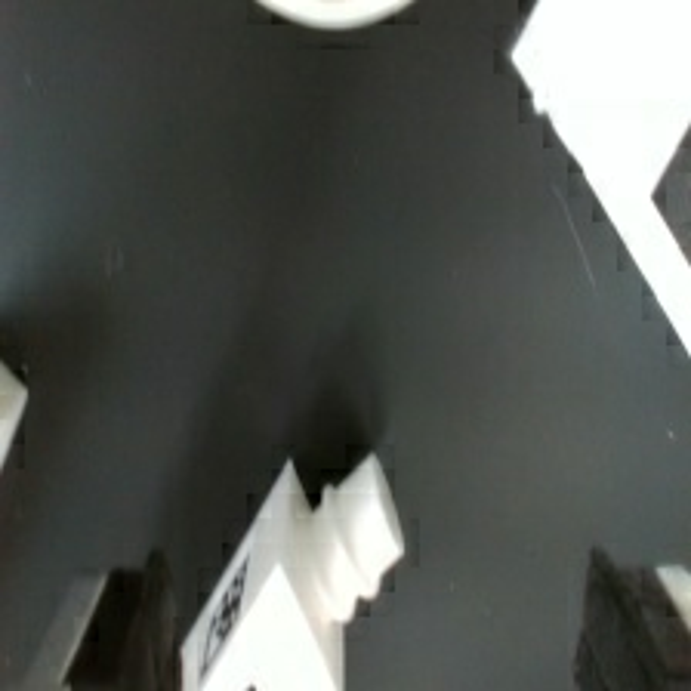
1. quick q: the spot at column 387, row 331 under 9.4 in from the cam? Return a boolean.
true
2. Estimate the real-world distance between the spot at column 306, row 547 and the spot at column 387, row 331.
1.9 in
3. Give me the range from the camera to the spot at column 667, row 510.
7.2 in
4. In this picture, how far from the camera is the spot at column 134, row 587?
2.9 in
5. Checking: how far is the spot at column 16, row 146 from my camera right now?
5.9 in
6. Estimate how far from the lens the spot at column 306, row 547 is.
6.2 in
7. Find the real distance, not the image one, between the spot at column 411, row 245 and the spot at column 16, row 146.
4.9 in
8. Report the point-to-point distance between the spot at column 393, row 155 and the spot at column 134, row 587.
4.2 in
